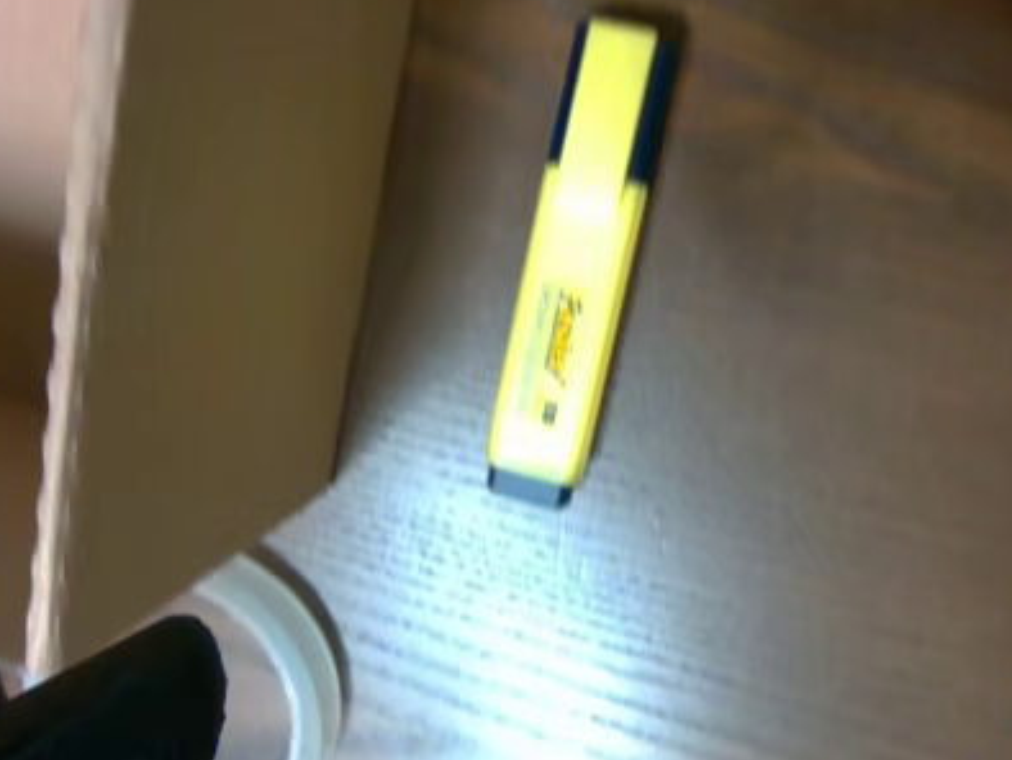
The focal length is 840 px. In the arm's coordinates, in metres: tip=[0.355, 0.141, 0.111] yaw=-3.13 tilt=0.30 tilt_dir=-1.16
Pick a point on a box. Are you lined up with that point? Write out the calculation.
Box: at (101, 86)
Spot straight below the gripper: (676, 441)
Error right in the image ≈ -0.072 m
Error up in the image ≈ 0.070 m
Image right, in the arm's axes = (cos(yaw), sin(yaw)) = (cos(-3.13), sin(-3.13)) = (-1.000, -0.012)
Image up, in the arm's axes = (-sin(yaw), cos(yaw)) = (0.012, -1.000)
Move = error right × image right + error up × image up = -0.072 × (-1.000, -0.012) + 0.070 × (0.012, -1.000) = (0.073, -0.069) m
Target = tip + move = (0.355, 0.141) + (0.073, -0.069) = (0.428, 0.072) m
Distance to move = √(0.073² + (-0.069)²) = 0.100 m
Lined up (within 0.02 m)? 0.100 ≥ 0.02, so no
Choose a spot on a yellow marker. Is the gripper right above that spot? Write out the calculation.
Yellow marker: at (620, 73)
Spot straight below the gripper: (676, 441)
Error right in the image ≈ -0.013 m
Error up in the image ≈ 0.087 m
Image right, in the arm's axes = (cos(yaw), sin(yaw)) = (cos(-3.13), sin(-3.13)) = (-1.000, -0.012)
Image up, in the arm's axes = (-sin(yaw), cos(yaw)) = (0.012, -1.000)
Move = error right × image right + error up × image up = -0.013 × (-1.000, -0.012) + 0.087 × (0.012, -1.000) = (0.014, -0.087) m
Target = tip + move = (0.355, 0.141) + (0.014, -0.087) = (0.369, 0.054) m
Distance to move = √(0.014² + (-0.087)²) = 0.088 m
Lined up (within 0.02 m)? 0.088 ≥ 0.02, so no
